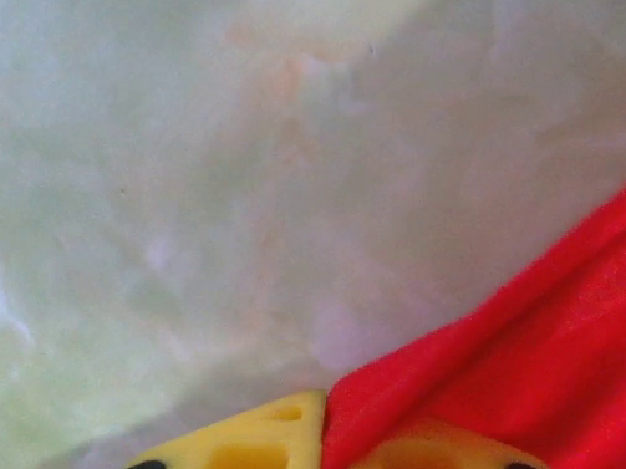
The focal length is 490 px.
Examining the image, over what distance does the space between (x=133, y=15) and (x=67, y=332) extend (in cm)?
8.2

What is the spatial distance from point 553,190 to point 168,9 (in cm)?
8.1

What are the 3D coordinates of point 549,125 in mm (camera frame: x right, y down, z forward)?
(39, -18, 80)

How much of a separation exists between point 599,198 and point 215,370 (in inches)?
3.48

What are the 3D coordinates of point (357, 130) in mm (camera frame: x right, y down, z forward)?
(8, -19, 91)

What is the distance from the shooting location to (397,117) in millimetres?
88

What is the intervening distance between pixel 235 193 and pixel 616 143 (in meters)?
0.07

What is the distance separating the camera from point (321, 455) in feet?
0.22

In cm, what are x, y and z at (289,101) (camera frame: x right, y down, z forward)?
(-0.4, -2.6, 9.4)

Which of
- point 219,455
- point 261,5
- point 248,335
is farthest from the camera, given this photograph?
point 248,335

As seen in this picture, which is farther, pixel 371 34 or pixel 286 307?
pixel 286 307

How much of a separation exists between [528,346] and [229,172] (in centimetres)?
6.6

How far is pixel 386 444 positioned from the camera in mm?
71

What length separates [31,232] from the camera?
0.410 feet

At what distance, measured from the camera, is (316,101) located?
9.2 centimetres

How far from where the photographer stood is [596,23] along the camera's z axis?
0.07 metres

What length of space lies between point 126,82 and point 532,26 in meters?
0.08

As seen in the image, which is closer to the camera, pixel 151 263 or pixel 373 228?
pixel 373 228

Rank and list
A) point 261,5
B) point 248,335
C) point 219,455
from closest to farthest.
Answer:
point 219,455 < point 261,5 < point 248,335

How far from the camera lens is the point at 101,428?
0.444ft

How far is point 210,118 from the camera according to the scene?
10.0cm

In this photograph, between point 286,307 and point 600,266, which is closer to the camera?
point 600,266

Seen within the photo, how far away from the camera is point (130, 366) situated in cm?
12.6
